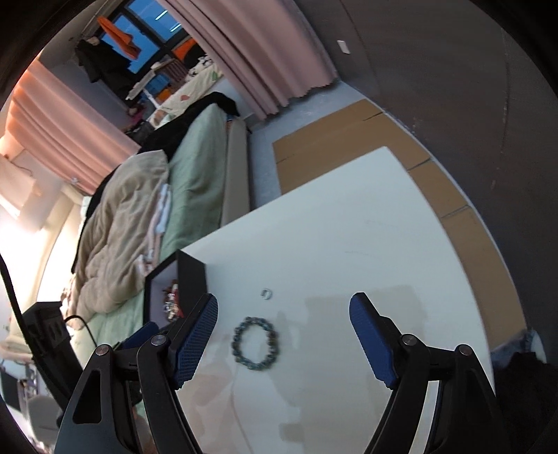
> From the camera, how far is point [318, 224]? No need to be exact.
I'd say 255 mm.
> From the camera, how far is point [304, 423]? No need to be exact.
I'd say 152 mm.
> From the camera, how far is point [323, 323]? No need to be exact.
I'd say 198 mm.
